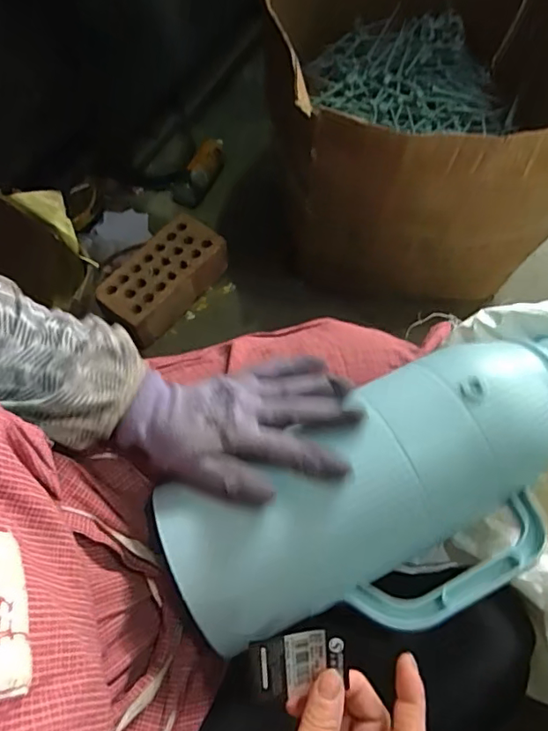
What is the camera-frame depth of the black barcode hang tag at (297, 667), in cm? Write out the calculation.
Edge pixels: (249, 668), (345, 669)
True size across the line of sight ≈ 5.2 cm
Size in the image = √((345 - 249)² + (669 - 668)²) = 96 px
Focal length ≈ 530 px
Distance from the camera = focal length × true size / size in the image = 530 × 5.2 / 96 = 28.7 cm
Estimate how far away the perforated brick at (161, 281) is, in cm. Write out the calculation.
Edge pixels: (117, 322), (211, 229)
True size across the line of sight ≈ 24.4 cm
Size in the image = √((211 - 117)² + (322 - 229)²) = 132 px
Distance from the camera = focal length × true size / size in the image = 530 × 24.4 / 132 = 98.0 cm
